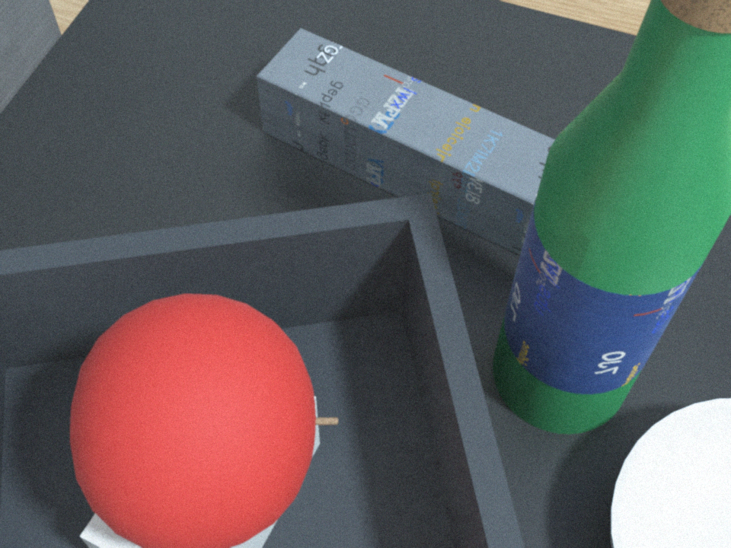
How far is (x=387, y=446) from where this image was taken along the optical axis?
394 mm

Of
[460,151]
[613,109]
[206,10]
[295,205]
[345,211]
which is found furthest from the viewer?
[206,10]

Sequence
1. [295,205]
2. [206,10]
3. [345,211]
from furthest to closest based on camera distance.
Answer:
[206,10], [295,205], [345,211]

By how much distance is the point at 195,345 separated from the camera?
0.274m

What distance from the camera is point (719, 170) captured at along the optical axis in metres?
0.273

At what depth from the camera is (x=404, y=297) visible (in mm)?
412

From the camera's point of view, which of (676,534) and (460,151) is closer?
(676,534)

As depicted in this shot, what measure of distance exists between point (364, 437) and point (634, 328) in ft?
0.422

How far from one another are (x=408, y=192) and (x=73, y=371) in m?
0.178

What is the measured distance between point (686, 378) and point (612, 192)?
0.171 metres

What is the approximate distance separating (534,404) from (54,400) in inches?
8.06

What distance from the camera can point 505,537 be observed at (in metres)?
0.301

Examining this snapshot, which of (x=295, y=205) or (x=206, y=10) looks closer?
(x=295, y=205)

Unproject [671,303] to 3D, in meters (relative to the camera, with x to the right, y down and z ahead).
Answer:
(0.104, 0.010, 0.317)

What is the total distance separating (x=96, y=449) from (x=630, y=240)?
17.0 centimetres

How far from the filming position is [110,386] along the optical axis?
0.892 feet

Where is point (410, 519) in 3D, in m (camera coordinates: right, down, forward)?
(0.018, 0.099, 0.378)

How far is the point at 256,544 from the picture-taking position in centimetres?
36.0

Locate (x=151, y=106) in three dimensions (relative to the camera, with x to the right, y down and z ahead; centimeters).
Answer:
(-11.4, -8.9, 49.9)

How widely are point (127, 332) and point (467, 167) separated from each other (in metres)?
0.197

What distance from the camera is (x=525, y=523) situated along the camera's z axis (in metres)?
0.380

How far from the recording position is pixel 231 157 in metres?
0.481
